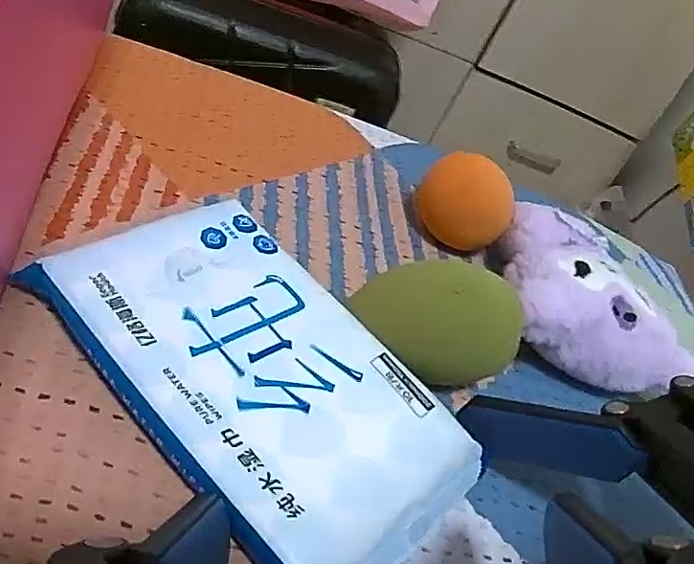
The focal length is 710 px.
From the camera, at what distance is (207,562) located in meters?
0.128

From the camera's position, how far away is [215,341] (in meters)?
0.184

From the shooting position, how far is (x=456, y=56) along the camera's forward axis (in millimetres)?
1037

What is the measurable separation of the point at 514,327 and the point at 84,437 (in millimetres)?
128

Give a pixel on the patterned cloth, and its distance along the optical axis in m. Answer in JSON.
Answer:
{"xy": [220, 133], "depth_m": 0.296}

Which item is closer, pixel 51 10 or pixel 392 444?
pixel 51 10

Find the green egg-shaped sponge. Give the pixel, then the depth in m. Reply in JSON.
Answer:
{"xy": [437, 329], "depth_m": 0.210}

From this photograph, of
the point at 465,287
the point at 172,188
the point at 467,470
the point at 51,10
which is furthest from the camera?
the point at 172,188

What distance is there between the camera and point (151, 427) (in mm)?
166

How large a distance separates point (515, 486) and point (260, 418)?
9.0cm

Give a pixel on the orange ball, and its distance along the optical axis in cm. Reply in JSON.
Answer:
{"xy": [464, 200], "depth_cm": 28.9}

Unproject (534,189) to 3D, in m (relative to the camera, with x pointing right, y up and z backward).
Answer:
(0.324, 0.165, -1.209)

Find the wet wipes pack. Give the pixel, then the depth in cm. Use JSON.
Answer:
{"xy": [268, 401], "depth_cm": 17.7}

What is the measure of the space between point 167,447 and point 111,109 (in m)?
0.166

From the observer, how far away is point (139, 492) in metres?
0.160

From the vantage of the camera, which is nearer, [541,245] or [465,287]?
[465,287]

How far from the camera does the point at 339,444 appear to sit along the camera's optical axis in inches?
6.94

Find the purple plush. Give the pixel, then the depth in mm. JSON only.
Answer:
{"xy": [593, 315], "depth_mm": 247}

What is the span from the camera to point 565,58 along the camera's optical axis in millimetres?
1048

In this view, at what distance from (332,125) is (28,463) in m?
0.235

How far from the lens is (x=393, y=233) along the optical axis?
29.5cm

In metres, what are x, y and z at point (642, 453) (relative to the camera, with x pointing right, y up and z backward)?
(0.078, -0.044, -0.173)
